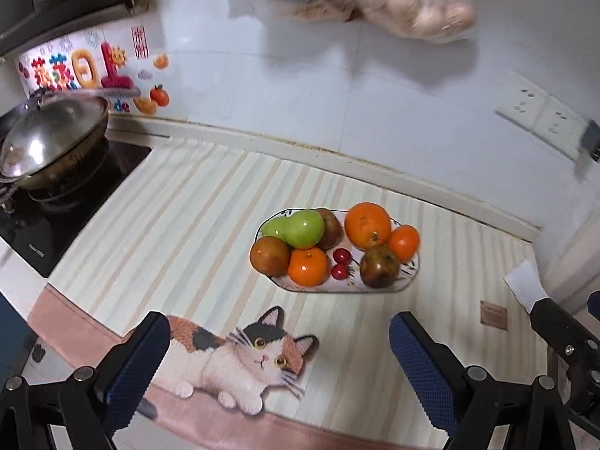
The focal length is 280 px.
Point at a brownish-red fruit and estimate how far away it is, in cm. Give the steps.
Pixel: (269, 253)
Edge pixels: (249, 252), (289, 260)
Apparent size = √((289 - 249)² + (260 - 252)²) = 41 px
True size ≈ 5.5 cm
Distance from the camera = focal length · true size / apparent size = 280 · 5.5 / 41 = 37.6 cm
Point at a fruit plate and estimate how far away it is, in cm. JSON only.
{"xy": [408, 270], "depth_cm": 43.3}
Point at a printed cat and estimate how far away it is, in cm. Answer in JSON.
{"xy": [257, 358], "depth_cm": 36.6}
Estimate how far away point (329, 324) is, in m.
0.400
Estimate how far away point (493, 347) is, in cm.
36.1
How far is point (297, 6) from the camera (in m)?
0.310
